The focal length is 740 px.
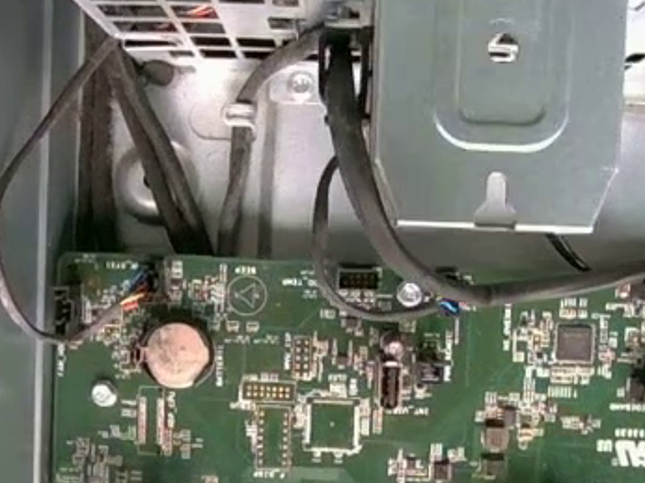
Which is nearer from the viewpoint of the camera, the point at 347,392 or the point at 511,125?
the point at 511,125

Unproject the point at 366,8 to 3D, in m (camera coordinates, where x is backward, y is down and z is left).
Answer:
(-0.175, -0.054, -0.010)

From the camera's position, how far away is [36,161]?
0.217 metres

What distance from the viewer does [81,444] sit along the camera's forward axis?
230mm

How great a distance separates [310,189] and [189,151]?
0.140 feet

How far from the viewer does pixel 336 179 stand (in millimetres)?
243

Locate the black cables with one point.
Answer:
[342,165]

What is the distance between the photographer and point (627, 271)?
219mm

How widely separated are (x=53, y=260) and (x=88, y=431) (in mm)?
55

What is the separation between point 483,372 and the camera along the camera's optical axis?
228mm

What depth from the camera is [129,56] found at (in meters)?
0.232

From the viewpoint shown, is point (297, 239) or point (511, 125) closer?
point (511, 125)

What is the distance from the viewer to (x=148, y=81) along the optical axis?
0.816ft

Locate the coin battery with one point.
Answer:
[172, 353]

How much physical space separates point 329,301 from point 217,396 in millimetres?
46

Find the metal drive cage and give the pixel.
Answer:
(494, 49)

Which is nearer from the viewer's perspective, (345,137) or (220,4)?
(345,137)

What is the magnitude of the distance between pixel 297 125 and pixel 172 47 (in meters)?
0.047

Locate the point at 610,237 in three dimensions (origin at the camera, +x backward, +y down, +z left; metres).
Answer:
(-0.242, -0.001, -0.094)

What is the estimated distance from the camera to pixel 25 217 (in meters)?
0.213
